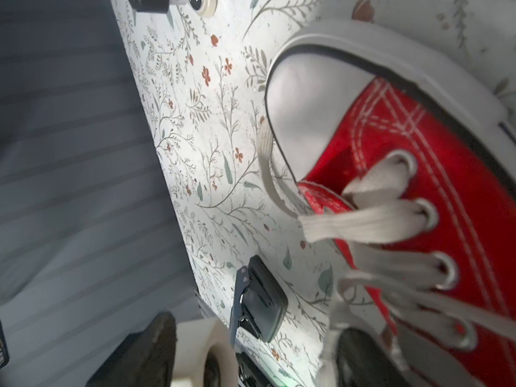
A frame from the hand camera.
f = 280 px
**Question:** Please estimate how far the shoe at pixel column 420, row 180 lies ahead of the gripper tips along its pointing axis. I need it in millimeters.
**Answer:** roughly 14 mm

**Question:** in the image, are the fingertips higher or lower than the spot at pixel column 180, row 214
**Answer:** lower

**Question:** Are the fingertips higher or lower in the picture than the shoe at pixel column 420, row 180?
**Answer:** lower

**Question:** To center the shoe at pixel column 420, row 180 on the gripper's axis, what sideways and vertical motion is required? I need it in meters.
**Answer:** 0.050 m right; 0.046 m up

